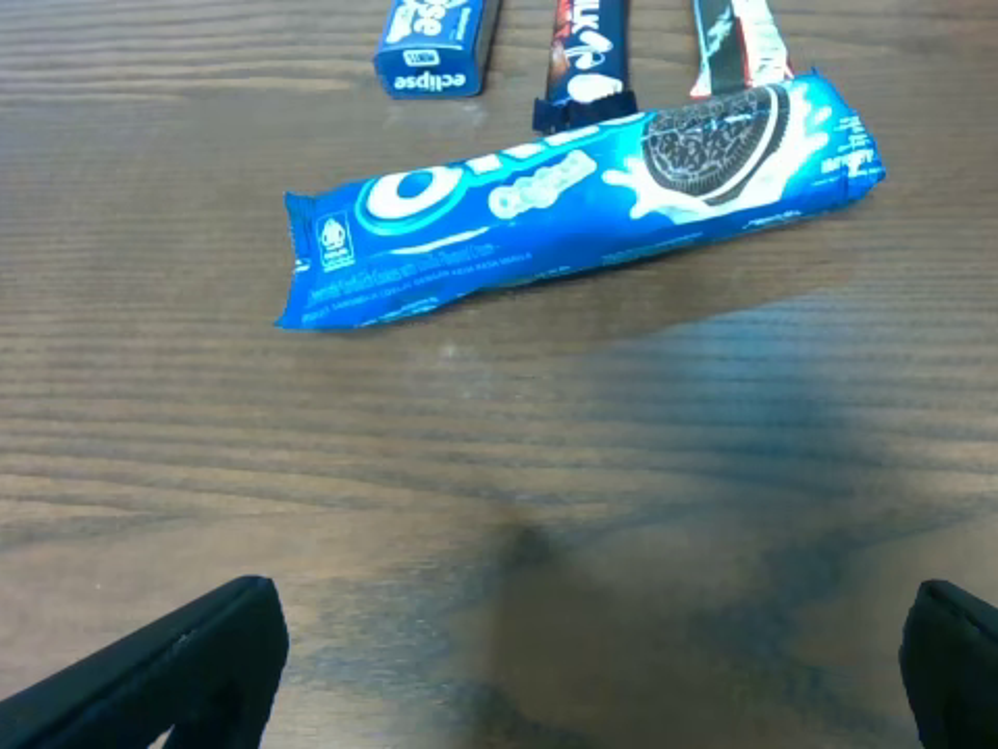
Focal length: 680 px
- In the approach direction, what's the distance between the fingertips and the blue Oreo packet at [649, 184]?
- 12.7 cm
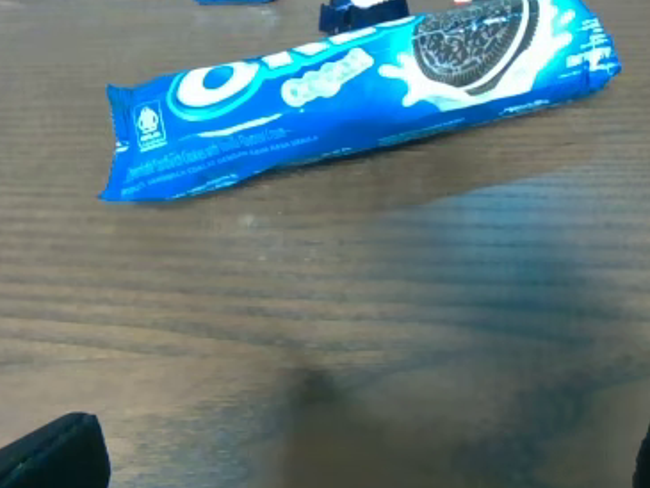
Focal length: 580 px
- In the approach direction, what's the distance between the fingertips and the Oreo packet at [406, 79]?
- 12.6 cm
